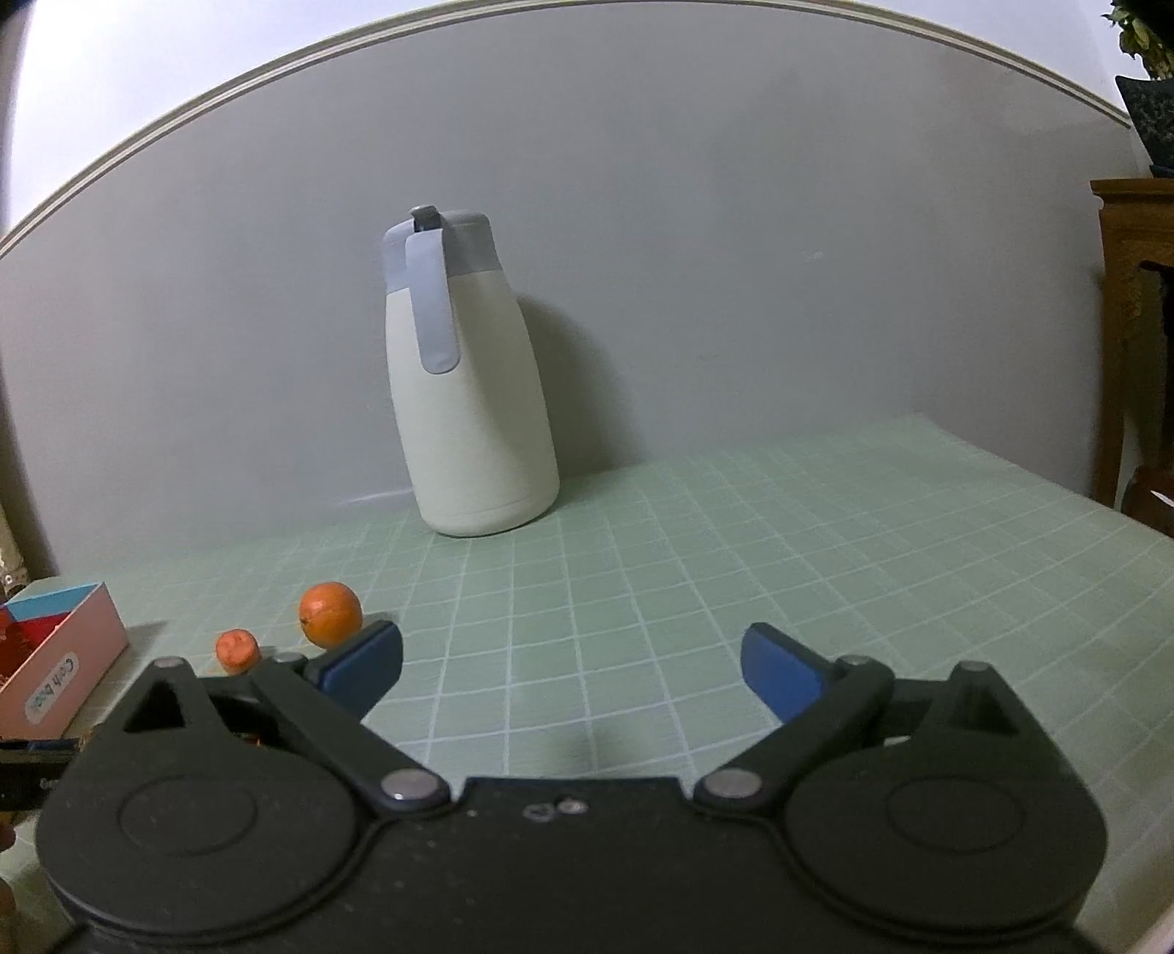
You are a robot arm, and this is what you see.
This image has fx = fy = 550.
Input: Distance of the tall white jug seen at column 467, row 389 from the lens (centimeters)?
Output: 40.5 centimeters
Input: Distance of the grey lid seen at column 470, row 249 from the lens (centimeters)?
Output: 39.1 centimeters
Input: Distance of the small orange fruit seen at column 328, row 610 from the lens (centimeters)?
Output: 29.5 centimeters
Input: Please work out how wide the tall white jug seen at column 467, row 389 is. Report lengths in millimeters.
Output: 120 millimeters
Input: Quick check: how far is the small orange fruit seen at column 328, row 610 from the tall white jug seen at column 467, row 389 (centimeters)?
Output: 19.7 centimeters
